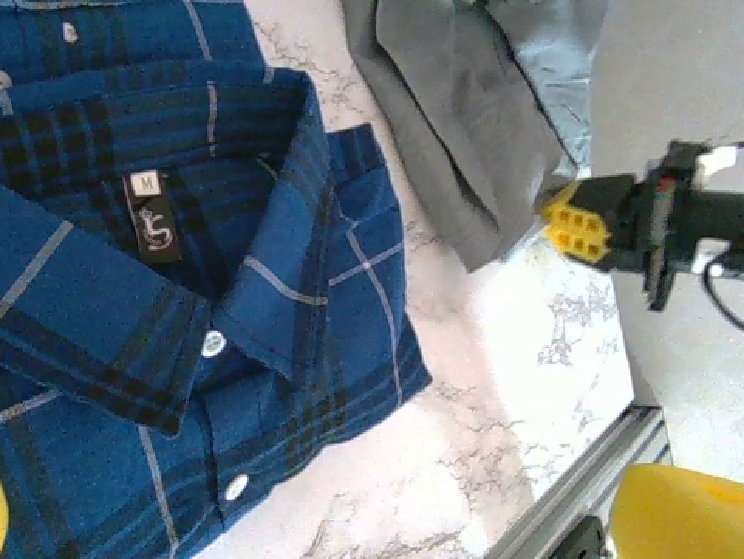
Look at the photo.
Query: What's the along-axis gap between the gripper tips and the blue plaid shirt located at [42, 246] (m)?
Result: 0.103m
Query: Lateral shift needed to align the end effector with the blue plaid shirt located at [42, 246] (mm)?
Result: Left 83mm
